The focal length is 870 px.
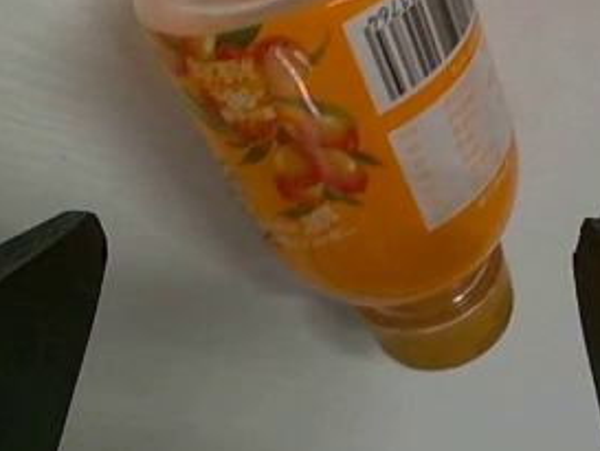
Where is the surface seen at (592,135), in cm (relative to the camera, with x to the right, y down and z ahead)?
(8.8, -2.7, 25.3)

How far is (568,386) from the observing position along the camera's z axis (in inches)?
11.01

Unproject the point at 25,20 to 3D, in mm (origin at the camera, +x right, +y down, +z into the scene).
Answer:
(-61, -46, 195)

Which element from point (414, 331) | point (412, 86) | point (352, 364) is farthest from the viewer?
point (352, 364)

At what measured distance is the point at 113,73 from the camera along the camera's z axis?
0.671ft

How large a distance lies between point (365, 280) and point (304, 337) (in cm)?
6.6

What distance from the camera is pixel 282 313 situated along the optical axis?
23.8 cm

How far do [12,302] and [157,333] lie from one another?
110mm

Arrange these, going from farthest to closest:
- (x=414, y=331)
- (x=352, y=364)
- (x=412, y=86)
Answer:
(x=352, y=364) > (x=414, y=331) > (x=412, y=86)

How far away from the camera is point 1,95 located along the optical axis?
0.199 m

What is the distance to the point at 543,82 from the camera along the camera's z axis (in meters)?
0.242

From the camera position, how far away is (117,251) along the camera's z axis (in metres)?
0.219

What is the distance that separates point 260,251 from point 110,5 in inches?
2.90

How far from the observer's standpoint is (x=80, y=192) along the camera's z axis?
0.692 ft

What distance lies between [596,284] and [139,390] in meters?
0.135

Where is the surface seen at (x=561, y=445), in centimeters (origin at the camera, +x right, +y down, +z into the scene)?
(8.7, 7.2, 28.6)

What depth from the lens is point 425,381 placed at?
26.0 cm

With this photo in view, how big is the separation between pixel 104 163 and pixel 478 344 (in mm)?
101

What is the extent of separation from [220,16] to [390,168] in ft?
0.136

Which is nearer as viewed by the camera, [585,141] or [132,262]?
[132,262]

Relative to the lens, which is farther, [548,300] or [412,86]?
[548,300]

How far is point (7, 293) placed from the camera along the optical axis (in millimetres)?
118
